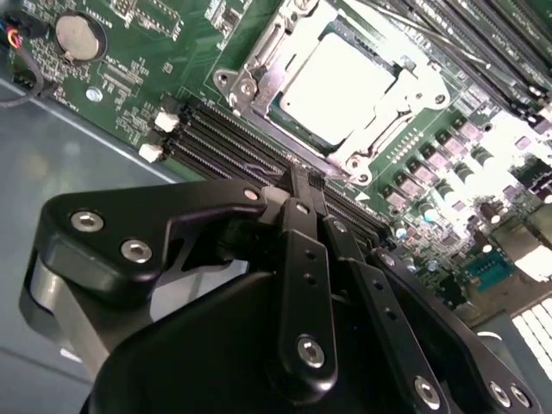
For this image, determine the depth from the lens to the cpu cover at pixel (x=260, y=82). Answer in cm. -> Roughly 16.4 centimeters
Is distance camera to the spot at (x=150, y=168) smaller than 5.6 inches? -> Nope
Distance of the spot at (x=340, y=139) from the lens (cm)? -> Roughly 17.7 centimeters
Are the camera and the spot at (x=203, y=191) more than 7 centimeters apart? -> Yep
